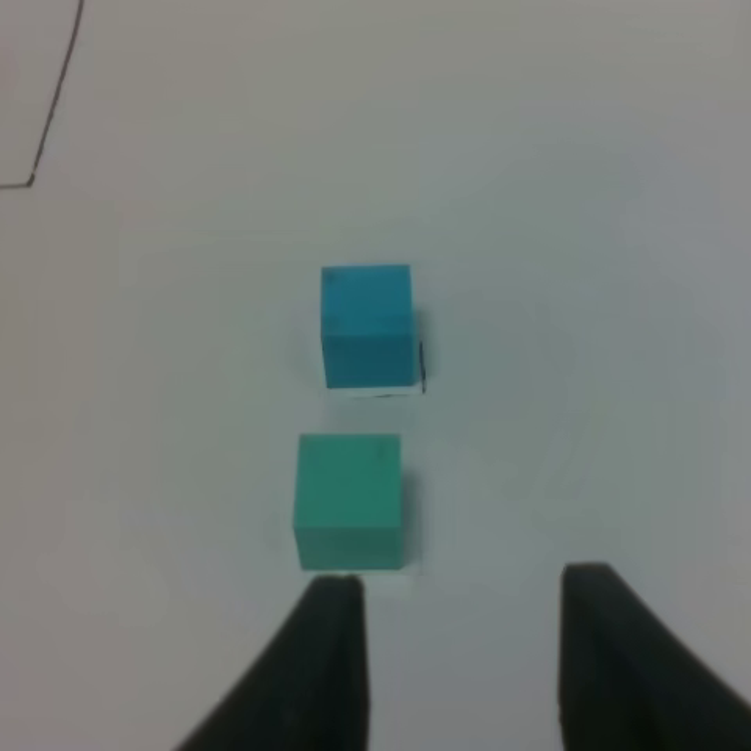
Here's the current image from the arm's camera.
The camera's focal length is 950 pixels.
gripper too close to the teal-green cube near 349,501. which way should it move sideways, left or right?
right
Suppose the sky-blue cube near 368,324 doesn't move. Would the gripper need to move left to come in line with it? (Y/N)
Y
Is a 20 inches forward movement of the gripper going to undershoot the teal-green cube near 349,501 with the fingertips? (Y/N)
N
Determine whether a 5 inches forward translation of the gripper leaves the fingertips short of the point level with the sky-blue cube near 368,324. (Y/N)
Y
